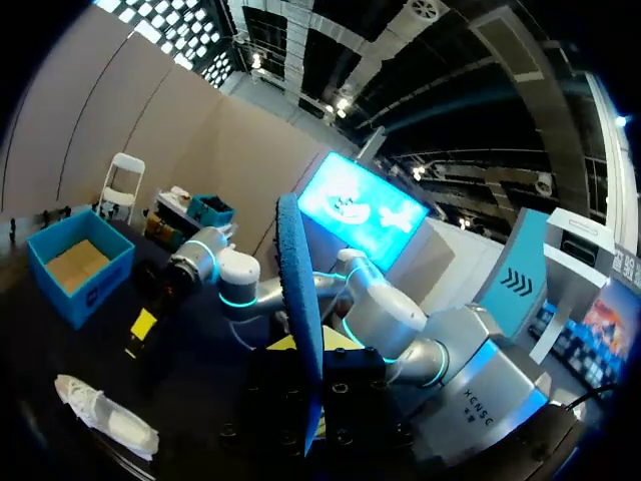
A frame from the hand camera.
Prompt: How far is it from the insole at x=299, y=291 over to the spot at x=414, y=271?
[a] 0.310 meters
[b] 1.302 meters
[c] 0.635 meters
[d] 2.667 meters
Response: [d] 2.667 meters

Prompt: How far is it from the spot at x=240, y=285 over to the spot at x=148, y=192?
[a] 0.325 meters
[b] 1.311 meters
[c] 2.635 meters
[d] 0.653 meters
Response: [c] 2.635 meters

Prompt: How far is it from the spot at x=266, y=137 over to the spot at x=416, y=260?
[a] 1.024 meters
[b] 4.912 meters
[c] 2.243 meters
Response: [c] 2.243 meters

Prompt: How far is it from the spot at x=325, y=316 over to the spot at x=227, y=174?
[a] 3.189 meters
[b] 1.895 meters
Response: [b] 1.895 meters

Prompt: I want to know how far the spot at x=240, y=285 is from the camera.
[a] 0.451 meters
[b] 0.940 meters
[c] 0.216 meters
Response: [a] 0.451 meters

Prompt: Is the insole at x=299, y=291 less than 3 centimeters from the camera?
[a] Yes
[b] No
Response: [b] No

